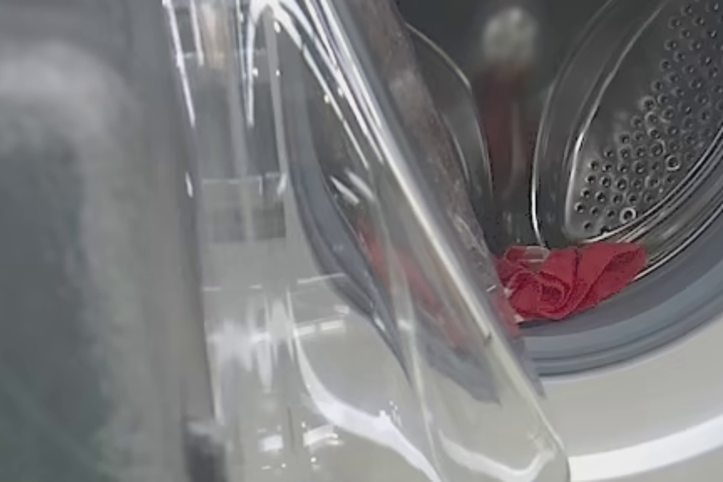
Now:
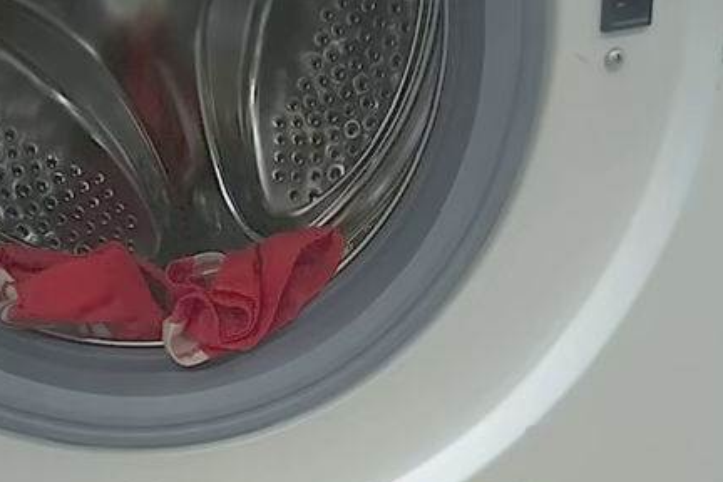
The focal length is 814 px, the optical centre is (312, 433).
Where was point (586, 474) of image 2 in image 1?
out of view
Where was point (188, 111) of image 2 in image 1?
[520, 141]
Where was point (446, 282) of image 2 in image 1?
out of view
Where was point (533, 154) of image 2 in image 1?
out of view
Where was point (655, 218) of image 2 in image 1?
out of view
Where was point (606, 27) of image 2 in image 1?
out of view
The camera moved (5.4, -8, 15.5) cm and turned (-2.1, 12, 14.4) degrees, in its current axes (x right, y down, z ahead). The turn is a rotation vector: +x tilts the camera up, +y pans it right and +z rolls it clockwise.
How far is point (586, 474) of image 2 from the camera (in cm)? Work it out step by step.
In image 1: out of view, so can't triangulate
Depth by eye ≈ 42.6 cm
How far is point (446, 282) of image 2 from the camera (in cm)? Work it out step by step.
In image 1: out of view, so can't triangulate
Depth by eye ≈ 36.3 cm
